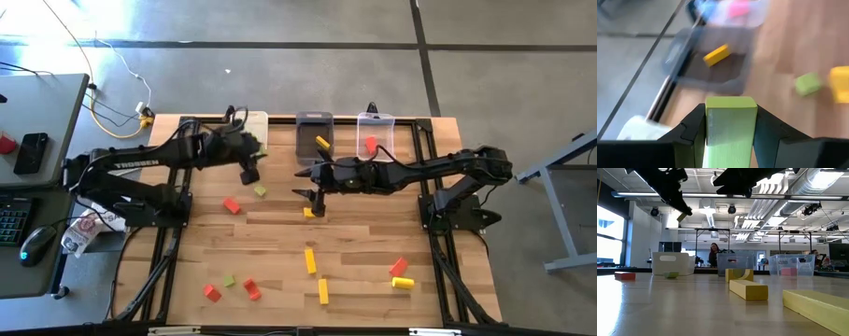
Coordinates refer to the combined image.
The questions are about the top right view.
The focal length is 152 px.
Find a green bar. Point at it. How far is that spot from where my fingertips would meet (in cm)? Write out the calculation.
Where the fingertips would meet: pixel (728, 111), depth: about 11.0 cm
Green bar: pixel (730, 122), depth: about 8.6 cm
Ahead = object depth - fingertip depth = 8.6 - 11.0 = -2.4 cm
Right of the fingertips: about -0.1 cm
Down from the fingertips: about 0.2 cm
Distance = sqrt(ahead^2 + right^2 + down^2) = sqrt((-2.4)^2 + (-0.1)^2 + 0.2^2) = 2.4 cm
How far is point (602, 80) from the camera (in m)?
2.186
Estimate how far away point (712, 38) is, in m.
0.394
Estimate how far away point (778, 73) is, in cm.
33.9
